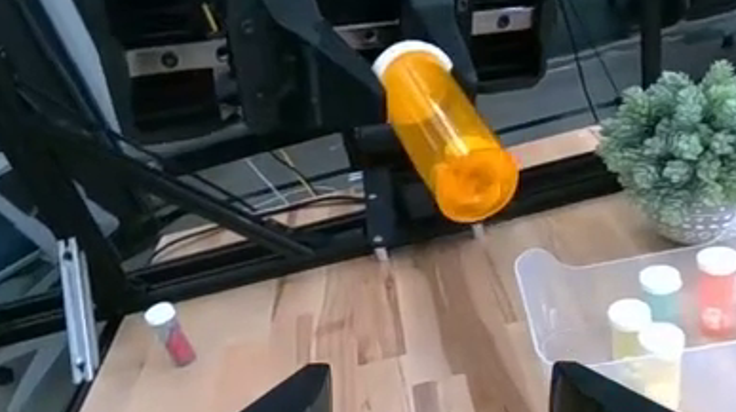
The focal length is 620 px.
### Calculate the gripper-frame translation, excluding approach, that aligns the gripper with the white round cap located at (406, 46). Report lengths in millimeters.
6 mm to the left and 56 mm up

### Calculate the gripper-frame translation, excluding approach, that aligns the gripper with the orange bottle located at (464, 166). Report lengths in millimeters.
8 mm to the right and 27 mm up

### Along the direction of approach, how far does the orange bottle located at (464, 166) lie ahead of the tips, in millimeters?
62 mm

